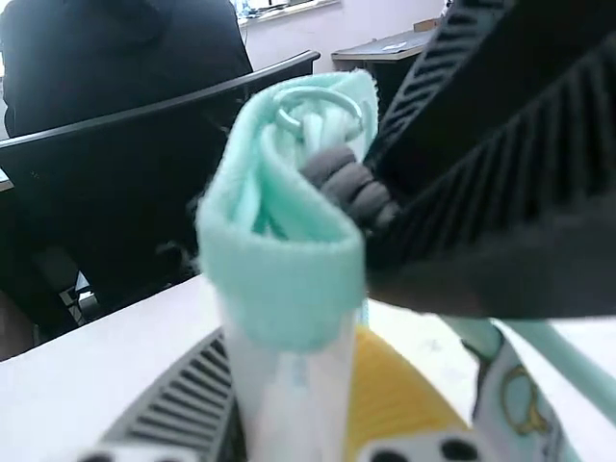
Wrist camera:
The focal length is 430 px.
The camera sees the point at x=141, y=59 at a depth of 29 inches.
Measured from the camera, the black chair near x=145, y=111 is 22 inches away.
Depth comparison of the point at x=15, y=61 and the point at x=143, y=122: the farther is the point at x=15, y=61.
